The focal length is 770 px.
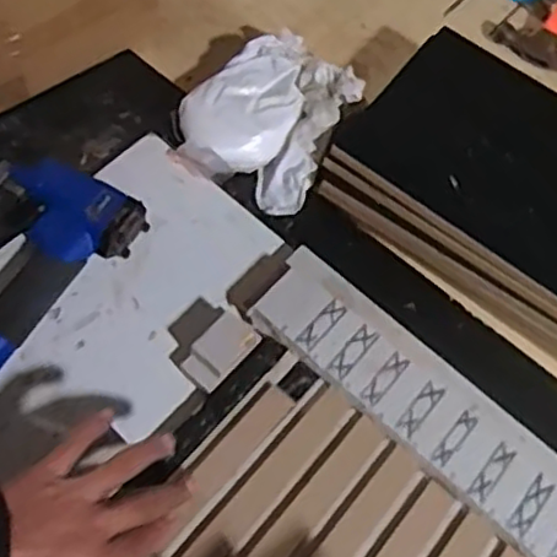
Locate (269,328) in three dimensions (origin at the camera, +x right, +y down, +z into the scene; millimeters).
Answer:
(-7, 35, 584)

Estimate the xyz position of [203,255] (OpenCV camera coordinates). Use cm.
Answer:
(-6.2, -2.0, 63.4)

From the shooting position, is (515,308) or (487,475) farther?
(515,308)

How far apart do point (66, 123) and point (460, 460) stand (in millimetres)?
443

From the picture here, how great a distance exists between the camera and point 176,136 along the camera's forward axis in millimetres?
665

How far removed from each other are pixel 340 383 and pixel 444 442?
0.081 m

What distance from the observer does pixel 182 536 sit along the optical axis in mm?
529

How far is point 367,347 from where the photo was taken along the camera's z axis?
1.899ft

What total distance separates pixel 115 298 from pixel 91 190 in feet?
0.290

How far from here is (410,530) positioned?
21.55 inches

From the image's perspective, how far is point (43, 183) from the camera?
612 millimetres

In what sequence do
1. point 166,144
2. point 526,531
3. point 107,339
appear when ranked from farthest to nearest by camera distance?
1. point 166,144
2. point 107,339
3. point 526,531

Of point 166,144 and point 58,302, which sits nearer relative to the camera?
point 58,302

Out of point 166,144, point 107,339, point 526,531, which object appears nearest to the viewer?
point 526,531

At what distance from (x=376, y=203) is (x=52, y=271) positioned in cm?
27.1

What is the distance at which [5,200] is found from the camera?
0.608m

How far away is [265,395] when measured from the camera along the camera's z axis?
22.66 inches

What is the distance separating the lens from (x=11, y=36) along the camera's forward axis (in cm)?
60.7

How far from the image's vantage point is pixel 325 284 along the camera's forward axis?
596 mm

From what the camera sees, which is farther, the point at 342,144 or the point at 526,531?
the point at 342,144

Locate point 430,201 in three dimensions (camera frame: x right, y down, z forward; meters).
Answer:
(0.129, -0.066, 0.651)

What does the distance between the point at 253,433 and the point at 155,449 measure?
0.085 metres

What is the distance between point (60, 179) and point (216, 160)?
0.134 meters
